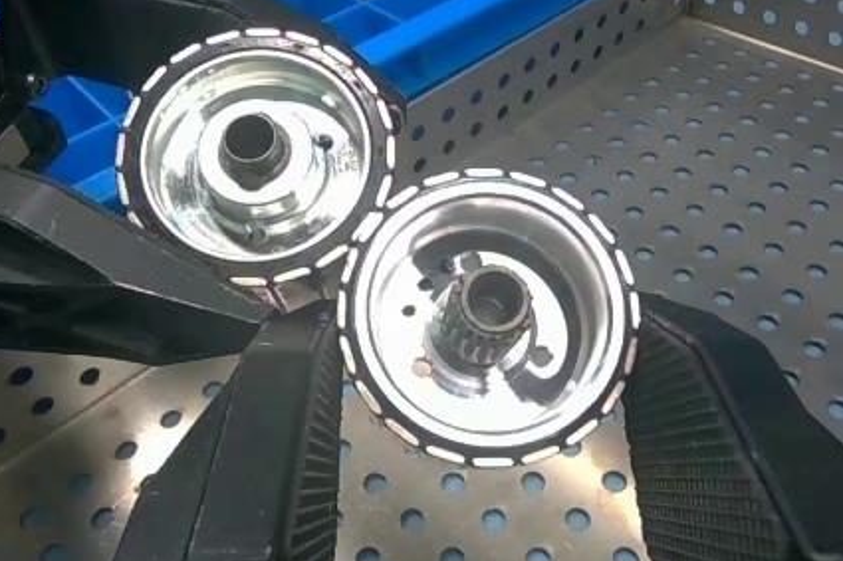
### Is the ribbed silver metal roller near x=486, y=300's width under 17 millimetres? Yes or no?
No

### What's the actual width across the dark central hub near x=252, y=147 in mm? No need to be exact. Reply in plain English.
The width of the dark central hub near x=252, y=147 is 11 millimetres.

### Identify whichever of the dark central hub near x=252, y=147 and the ribbed silver metal roller near x=486, y=300 lies farther from the camera. Reply in plain English.
Out of the dark central hub near x=252, y=147 and the ribbed silver metal roller near x=486, y=300, the one further from the camera is the dark central hub.

